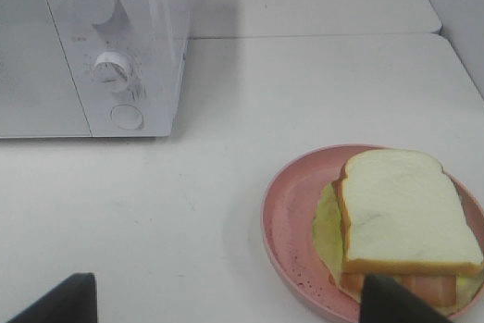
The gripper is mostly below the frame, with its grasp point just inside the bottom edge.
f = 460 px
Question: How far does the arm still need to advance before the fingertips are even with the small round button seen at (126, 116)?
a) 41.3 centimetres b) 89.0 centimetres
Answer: a)

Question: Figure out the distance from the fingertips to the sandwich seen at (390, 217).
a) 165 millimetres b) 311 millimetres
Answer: b)

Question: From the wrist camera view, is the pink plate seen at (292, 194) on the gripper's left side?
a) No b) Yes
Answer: a)

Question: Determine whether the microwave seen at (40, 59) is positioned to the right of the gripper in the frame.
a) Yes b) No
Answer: b)

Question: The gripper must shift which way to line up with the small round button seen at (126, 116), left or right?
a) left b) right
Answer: a)

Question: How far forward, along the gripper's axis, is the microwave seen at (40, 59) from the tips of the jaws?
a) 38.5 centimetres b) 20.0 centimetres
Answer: a)

